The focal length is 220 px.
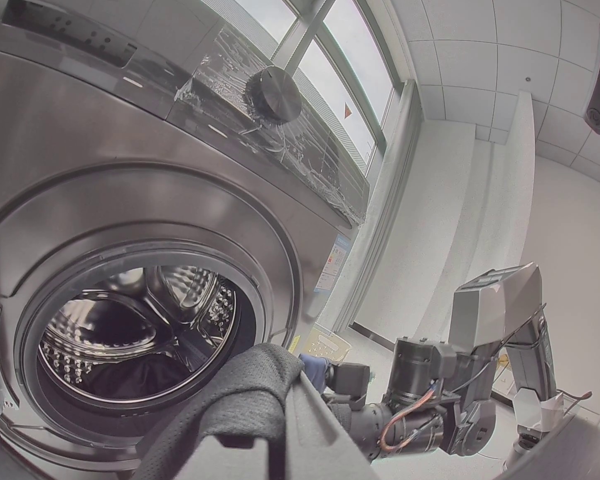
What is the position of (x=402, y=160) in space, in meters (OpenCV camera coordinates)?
(1.120, -0.857, 2.186)

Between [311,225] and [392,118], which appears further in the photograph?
[392,118]

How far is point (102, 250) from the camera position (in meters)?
0.13

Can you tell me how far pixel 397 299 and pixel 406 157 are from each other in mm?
1576

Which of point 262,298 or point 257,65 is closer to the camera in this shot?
point 257,65

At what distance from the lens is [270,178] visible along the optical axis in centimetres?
22.8

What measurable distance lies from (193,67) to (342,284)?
6.384ft

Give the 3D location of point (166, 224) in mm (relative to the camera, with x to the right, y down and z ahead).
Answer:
(-117, -15, 169)

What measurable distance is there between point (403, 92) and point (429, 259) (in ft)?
6.18

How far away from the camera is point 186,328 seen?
528 mm

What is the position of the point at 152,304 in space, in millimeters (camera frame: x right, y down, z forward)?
(-350, 153, 427)

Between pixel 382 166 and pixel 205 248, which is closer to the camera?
pixel 205 248

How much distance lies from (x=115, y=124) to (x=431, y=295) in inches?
101.60

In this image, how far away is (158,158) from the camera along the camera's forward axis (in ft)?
0.46

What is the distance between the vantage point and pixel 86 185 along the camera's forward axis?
0.11 meters

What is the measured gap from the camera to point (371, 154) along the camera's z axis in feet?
6.89

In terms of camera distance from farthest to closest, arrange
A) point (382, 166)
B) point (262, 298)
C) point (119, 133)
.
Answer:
point (382, 166)
point (262, 298)
point (119, 133)

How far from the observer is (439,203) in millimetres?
2242

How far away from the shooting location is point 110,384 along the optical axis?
255 mm

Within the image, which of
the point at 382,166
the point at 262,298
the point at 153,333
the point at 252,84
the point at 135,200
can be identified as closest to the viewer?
the point at 135,200

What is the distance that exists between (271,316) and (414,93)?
9.682 feet

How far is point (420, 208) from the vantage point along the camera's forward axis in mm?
2336

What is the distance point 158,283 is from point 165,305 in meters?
0.07
